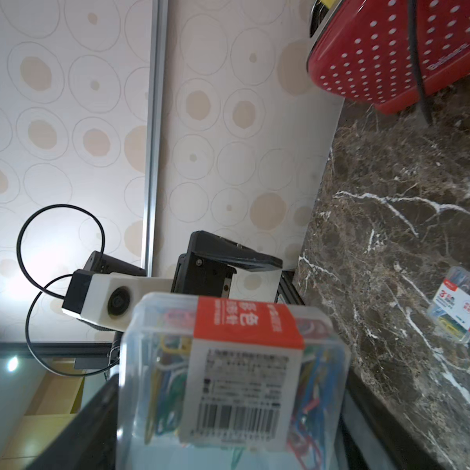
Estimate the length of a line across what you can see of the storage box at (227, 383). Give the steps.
Real span ≈ 5.7 cm
Opposite edges: (119, 380), (344, 388)
Span in pixels = √((344 − 119)² + (388 − 380)²) = 225 px
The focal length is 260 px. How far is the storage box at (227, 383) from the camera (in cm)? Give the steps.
Distance = focal length × real span / span in pixels = 260 × 5.7 / 225 = 6.6 cm
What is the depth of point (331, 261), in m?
0.588
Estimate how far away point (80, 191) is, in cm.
64.0
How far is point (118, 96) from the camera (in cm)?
57.4
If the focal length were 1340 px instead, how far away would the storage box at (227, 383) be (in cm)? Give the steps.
Distance = focal length × real span / span in pixels = 1340 × 5.7 / 225 = 33.9 cm
